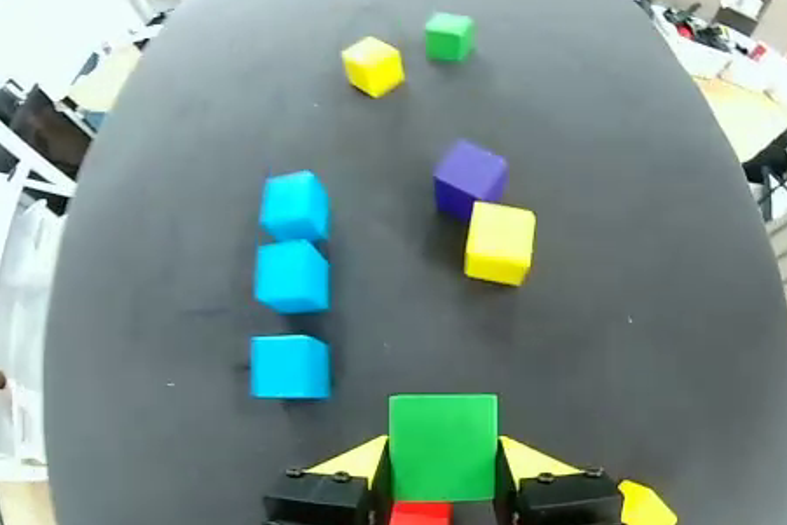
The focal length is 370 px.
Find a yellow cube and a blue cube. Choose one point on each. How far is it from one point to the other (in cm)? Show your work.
Yellow cube: pixel (501, 232), depth ~ 17.8 cm
Blue cube: pixel (288, 363), depth ~ 16.5 cm
Gap in the image plane ~ 12.1 cm
Depth gap = 17.8 - 16.5 = 1.3 cm
Straight-line distance = sqrt(gap in the image plane**2 + depth gap**2) = sqrt(12.1**2 + 1.3**2) = 12.2 cm
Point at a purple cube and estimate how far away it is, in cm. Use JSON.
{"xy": [470, 173], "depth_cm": 18.7}
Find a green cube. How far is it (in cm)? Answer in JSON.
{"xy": [444, 435], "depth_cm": 10.4}
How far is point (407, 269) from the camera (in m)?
0.207
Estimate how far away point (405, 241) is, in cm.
21.1
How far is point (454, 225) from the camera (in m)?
0.213
